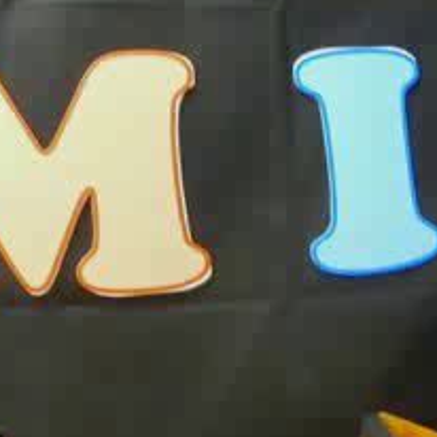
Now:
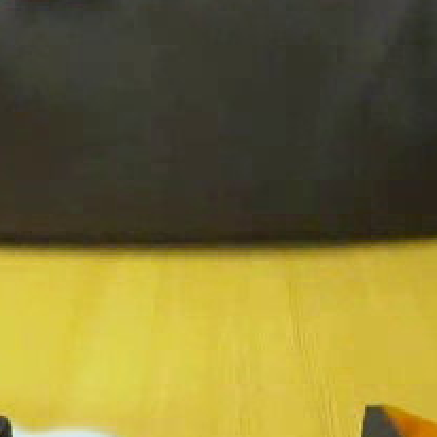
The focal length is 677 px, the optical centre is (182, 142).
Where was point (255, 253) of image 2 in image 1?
out of view
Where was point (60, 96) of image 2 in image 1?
out of view
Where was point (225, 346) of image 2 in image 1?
out of view
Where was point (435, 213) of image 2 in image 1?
out of view
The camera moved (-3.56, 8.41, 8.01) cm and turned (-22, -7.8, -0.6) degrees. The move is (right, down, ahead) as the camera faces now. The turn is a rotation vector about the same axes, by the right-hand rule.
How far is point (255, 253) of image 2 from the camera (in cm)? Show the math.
Match in image 1: out of view, so can't triangulate
Depth by eye ≈ 70.8 cm
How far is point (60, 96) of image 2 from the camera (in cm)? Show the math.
Match in image 1: out of view, so can't triangulate
Depth by eye ≈ 67.5 cm
